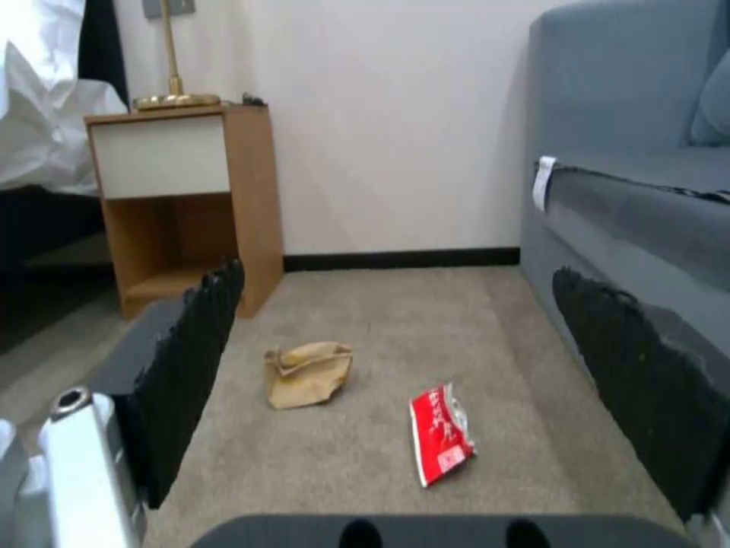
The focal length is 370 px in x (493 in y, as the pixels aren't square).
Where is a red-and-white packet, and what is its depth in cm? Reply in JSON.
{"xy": [442, 434], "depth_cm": 59.9}
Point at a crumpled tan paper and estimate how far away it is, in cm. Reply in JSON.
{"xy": [308, 373], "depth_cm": 74.7}
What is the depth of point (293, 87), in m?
1.23
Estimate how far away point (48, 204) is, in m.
0.98
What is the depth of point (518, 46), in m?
1.11
